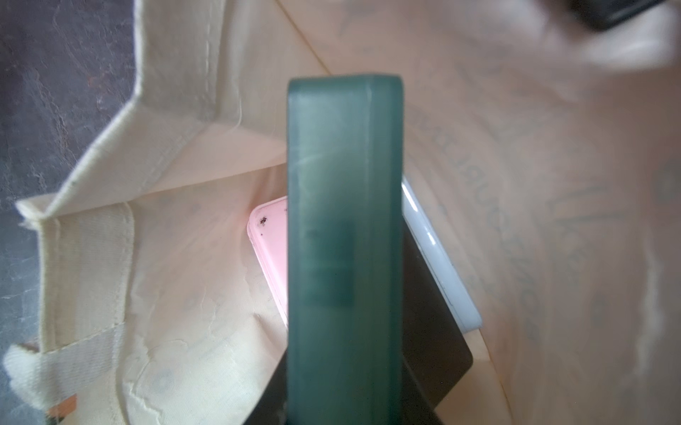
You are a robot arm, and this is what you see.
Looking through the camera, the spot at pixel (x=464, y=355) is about 0.216 meters away.
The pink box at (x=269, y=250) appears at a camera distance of 0.230 meters.
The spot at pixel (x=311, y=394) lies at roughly 0.054 meters from the camera.
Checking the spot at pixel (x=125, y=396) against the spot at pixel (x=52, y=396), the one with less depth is the spot at pixel (x=52, y=396).
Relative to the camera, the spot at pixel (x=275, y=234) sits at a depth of 0.236 meters.
